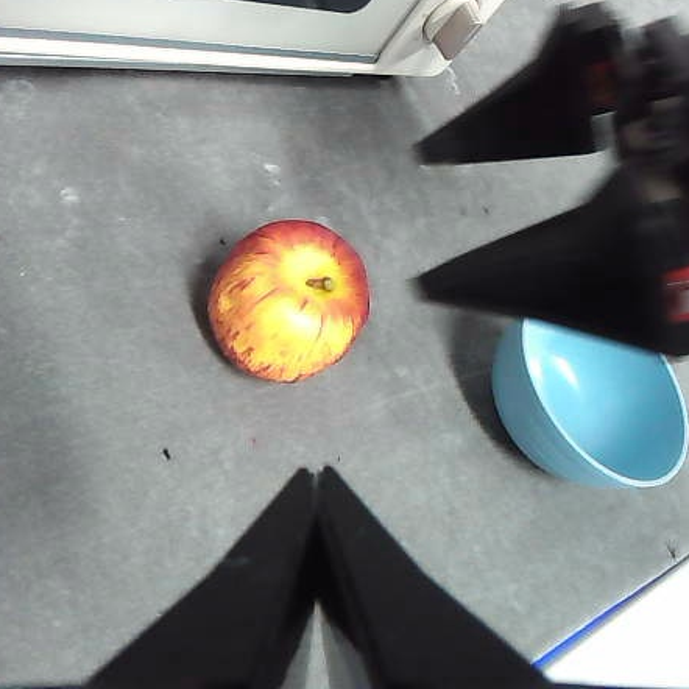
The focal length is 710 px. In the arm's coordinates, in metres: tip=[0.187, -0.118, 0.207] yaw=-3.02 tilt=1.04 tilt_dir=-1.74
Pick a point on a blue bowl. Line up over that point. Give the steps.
Blue bowl: at (594, 410)
Where the gripper would land: (98, 665)
Error right in the picture ≈ 0.277 m
Error up in the picture ≈ 0.161 m
Picture right, in the arm's axes = (cos(yaw), sin(yaw)) = (cos(-3.02), sin(-3.02)) = (-0.993, -0.121)
Picture up, in the arm's axes = (-sin(yaw), cos(yaw)) = (0.121, -0.993)
Move = error right × picture right + error up × picture up = 0.277 × (-0.993, -0.121) + 0.161 × (0.121, -0.993) = (-0.256, -0.193) m
Goal = tip + move = (0.187, -0.118) + (-0.256, -0.193) = (-0.069, -0.311) m
Length of the move = √((-0.256)² + (-0.193)²) = 0.321 m
Lined up already (within 0.02 m)? 0.321 ≥ 0.02, so no
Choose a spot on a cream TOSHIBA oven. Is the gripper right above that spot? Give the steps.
Cream TOSHIBA oven: at (120, 5)
Where the gripper would land: (98, 665)
Error right in the picture ≈ -0.052 m (as if seen from straight overhead; perspective puts the point's pixel right of the landing spot)
Error up in the picture ≈ 0.273 m
Picture right, in the arm's axes = (cos(yaw), sin(yaw)) = (cos(-3.02), sin(-3.02)) = (-0.993, -0.121)
Picture up, in the arm's axes = (-sin(yaw), cos(yaw)) = (0.121, -0.993)
Move = error right × picture right + error up × picture up = -0.052 × (-0.993, -0.121) + 0.273 × (0.121, -0.993) = (0.085, -0.265) m
Goal = tip + move = (0.187, -0.118) + (0.085, -0.265) = (0.272, -0.383) m
Length of the move = √(0.085² + (-0.265)²) = 0.278 m
Lined up (within 0.02 m)? 0.278 ≥ 0.02, so no
